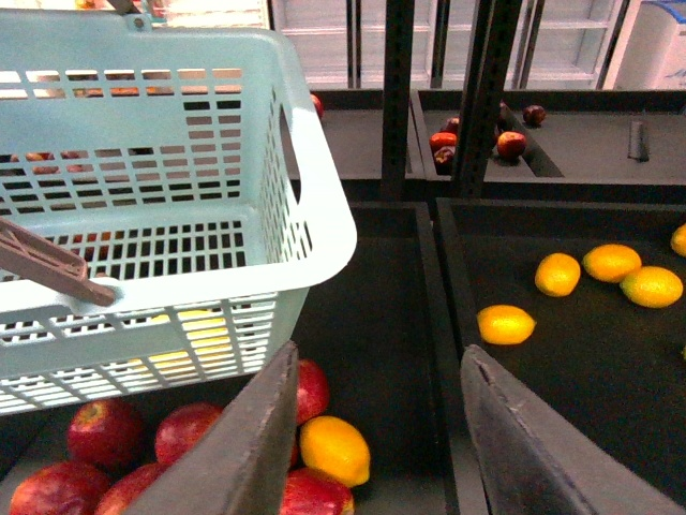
nearer of the spot at pixel x=376, y=415 and the stray yellow fruit @ x=334, y=450	The stray yellow fruit @ x=334, y=450.
nearer of the spot at pixel x=136, y=349 and the spot at pixel x=363, y=455	The spot at pixel x=136, y=349.
nearer of the spot at pixel x=248, y=495 and the spot at pixel x=244, y=32	The spot at pixel x=248, y=495.
nearer of the spot at pixel x=619, y=298 and the spot at pixel x=226, y=220	The spot at pixel x=226, y=220.
spatial distance the spot at pixel x=248, y=495 to the spot at pixel x=136, y=349	21.4 cm.
